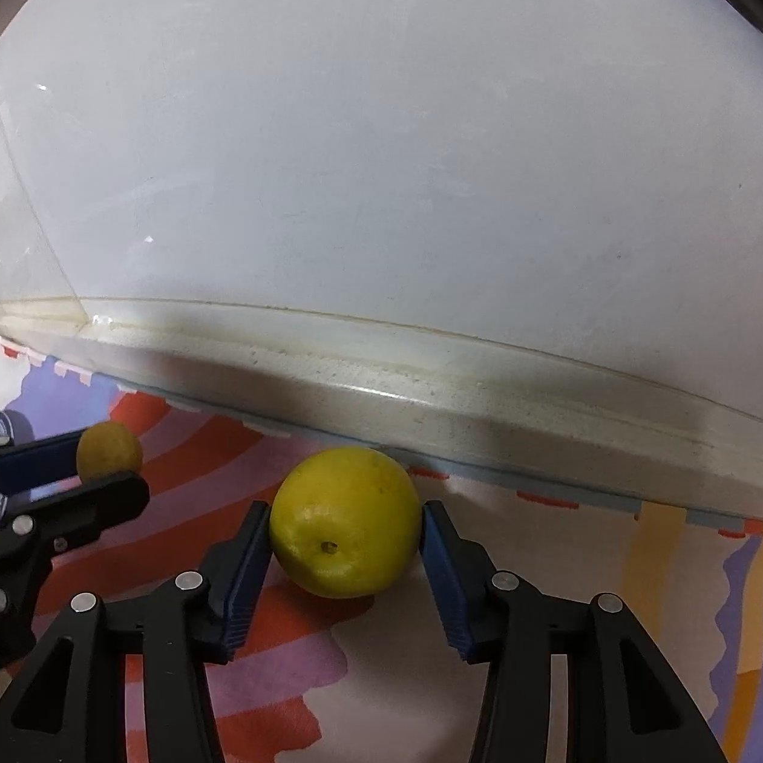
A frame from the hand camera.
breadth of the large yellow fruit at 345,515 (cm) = 4
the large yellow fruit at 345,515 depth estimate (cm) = 10
